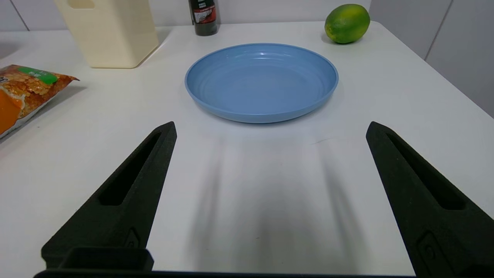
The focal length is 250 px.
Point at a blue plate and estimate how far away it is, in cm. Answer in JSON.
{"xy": [262, 80], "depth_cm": 36.6}
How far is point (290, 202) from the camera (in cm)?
21.0
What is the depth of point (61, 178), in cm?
24.6
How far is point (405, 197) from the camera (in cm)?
9.4
